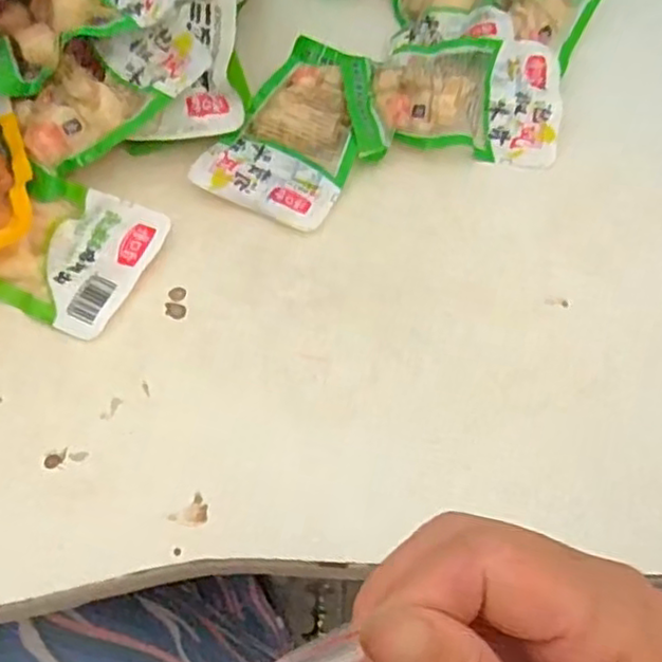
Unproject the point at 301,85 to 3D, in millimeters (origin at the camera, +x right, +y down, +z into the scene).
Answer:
(-17, -148, 426)

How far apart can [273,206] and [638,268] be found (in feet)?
0.658

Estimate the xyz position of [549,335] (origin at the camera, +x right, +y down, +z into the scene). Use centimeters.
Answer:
(11.0, 0.2, 35.6)

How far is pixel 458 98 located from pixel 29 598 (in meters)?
0.337

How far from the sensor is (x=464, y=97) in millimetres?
413

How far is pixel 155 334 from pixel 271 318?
59 millimetres

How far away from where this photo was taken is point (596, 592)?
0.539 ft

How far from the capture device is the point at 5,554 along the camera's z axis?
30.6 centimetres

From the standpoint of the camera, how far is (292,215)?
0.394 meters

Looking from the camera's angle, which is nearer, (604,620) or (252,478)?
(604,620)

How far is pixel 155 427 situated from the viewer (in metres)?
0.336

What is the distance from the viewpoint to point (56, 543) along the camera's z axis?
1.008 feet

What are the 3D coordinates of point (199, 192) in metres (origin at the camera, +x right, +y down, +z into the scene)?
(-0.074, -0.077, 0.398)

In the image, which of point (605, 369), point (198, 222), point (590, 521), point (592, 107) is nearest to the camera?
point (590, 521)

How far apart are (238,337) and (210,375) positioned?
0.024 meters

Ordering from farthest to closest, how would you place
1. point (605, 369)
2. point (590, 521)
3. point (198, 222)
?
point (198, 222) → point (605, 369) → point (590, 521)

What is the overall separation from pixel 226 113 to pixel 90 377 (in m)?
0.170

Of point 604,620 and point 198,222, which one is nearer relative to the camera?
point 604,620

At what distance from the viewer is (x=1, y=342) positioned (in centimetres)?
35.9

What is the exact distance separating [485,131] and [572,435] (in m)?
0.189

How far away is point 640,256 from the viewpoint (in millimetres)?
383

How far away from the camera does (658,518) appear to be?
314 millimetres
